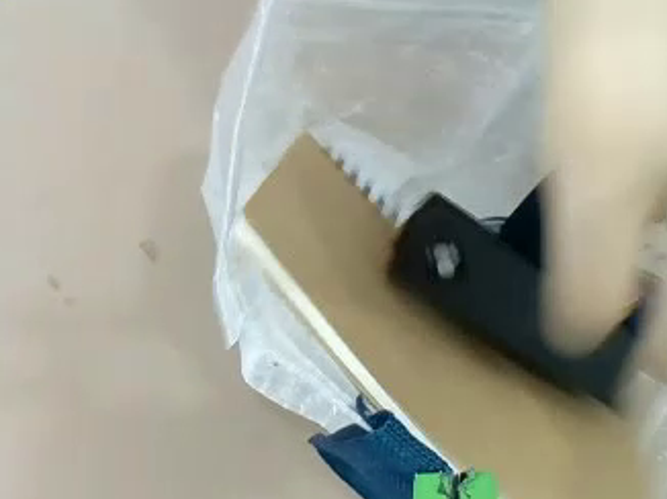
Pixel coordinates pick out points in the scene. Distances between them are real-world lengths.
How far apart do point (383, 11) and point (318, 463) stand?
0.270 meters

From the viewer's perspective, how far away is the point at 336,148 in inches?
16.64

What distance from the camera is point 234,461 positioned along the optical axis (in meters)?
0.412

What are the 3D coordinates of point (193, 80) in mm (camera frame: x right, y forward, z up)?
(-82, 419, 98)

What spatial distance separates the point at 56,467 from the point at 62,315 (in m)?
0.088

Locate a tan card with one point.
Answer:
(463, 371)

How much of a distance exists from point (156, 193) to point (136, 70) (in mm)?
74

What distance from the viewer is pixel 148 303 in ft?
1.349

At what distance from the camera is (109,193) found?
412 mm

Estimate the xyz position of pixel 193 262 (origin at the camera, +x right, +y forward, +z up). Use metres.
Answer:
(-0.079, 0.415, -0.007)

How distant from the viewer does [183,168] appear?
41.6 cm

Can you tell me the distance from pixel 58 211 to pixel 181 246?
7.6 cm

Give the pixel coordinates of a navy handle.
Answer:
[365,450]

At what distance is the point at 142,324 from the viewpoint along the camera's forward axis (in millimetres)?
410

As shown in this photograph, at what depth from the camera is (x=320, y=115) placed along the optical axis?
1.389ft

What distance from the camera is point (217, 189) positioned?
1.356ft
